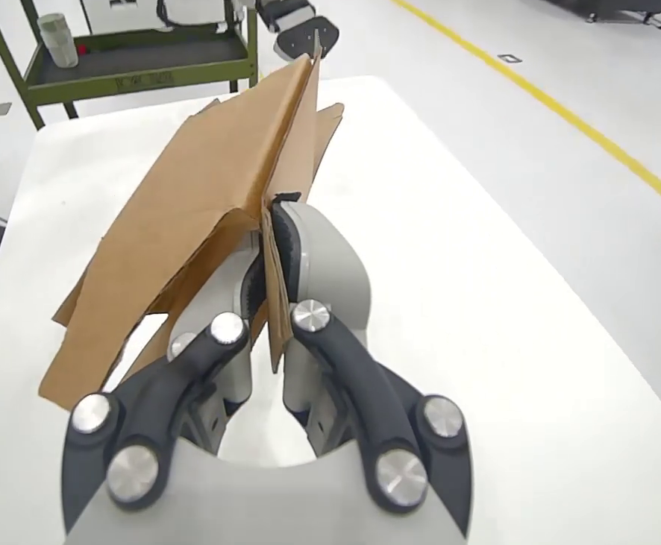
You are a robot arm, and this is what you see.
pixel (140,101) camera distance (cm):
128.2
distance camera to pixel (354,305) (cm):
9.5
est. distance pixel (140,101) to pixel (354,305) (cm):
158.2
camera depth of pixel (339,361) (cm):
7.7
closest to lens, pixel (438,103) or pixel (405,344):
pixel (405,344)
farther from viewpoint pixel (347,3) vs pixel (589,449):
pixel (347,3)
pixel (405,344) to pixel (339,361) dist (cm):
28.7
